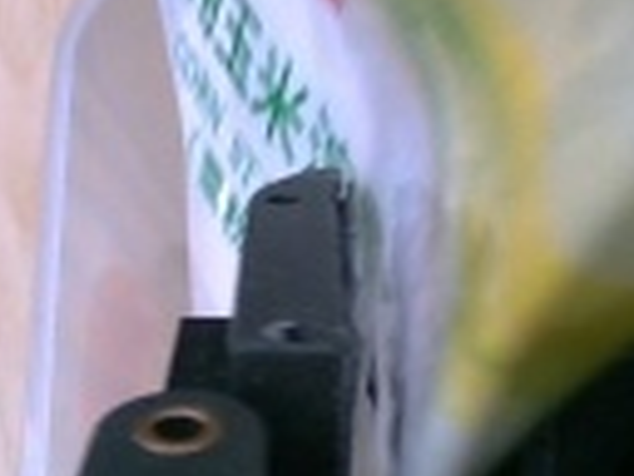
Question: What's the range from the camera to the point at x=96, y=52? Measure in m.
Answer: 0.185 m

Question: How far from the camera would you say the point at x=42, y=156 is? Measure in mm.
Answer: 297 mm

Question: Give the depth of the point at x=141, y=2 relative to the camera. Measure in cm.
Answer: 19.2 cm

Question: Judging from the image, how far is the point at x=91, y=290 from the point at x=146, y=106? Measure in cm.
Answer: 4.7 cm

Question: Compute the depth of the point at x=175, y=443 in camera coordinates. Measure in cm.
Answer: 7.0 cm

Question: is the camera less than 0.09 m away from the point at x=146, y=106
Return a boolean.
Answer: false

